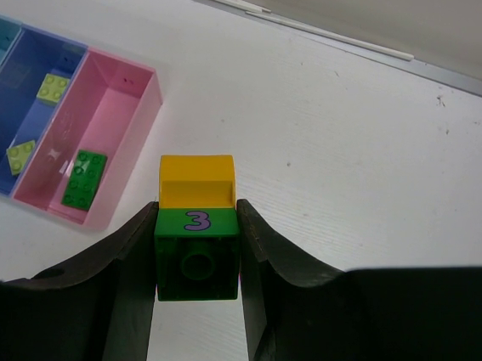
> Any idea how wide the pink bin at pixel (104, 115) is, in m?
0.093 meters
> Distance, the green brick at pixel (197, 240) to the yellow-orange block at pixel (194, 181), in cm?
2.8 centimeters
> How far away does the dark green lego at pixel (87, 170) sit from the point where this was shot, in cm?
36.8 centimeters
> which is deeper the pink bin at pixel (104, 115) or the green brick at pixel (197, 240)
the pink bin
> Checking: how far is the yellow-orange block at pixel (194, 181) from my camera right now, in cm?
13.9 centimeters
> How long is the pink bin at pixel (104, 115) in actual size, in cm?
18.1 centimeters
